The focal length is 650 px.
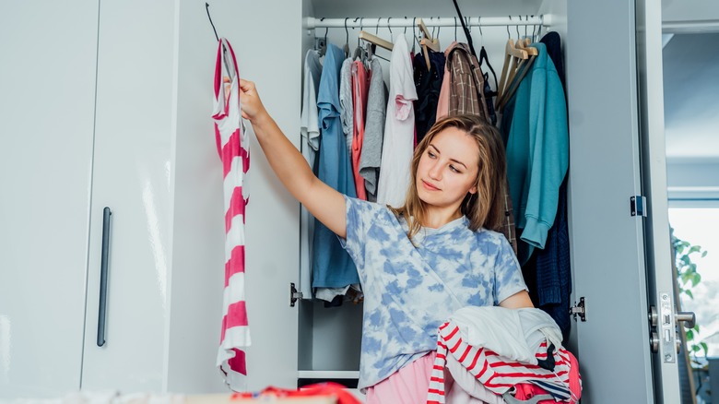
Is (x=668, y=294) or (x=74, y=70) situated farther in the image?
(x=74, y=70)

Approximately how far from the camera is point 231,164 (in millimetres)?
1431

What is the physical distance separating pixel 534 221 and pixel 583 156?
0.24m

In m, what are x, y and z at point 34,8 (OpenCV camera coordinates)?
(-0.89, -0.53, 1.79)

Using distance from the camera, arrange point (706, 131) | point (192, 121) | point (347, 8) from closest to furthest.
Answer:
point (192, 121) → point (347, 8) → point (706, 131)

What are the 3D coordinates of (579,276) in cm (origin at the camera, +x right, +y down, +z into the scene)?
(66, 22, 197)

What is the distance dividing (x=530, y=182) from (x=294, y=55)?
84 cm

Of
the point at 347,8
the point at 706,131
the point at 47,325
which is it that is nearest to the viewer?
the point at 47,325

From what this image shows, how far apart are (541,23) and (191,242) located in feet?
5.50

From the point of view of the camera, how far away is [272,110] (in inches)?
76.2

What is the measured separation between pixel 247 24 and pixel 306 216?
66 cm

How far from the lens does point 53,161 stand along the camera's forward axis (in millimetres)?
1742

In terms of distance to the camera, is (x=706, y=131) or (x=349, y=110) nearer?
(x=349, y=110)

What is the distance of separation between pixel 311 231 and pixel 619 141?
3.33 ft

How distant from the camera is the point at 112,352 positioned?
65.4 inches

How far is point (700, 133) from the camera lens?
16.6 ft

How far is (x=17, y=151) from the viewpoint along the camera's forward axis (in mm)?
1740

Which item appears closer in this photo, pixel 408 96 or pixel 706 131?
pixel 408 96

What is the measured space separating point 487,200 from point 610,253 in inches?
13.6

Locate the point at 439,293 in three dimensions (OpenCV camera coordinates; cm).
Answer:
(20, 23, 165)

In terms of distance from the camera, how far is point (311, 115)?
216 cm

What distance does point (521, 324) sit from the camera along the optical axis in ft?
5.04

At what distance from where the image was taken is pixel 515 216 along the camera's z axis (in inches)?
85.5
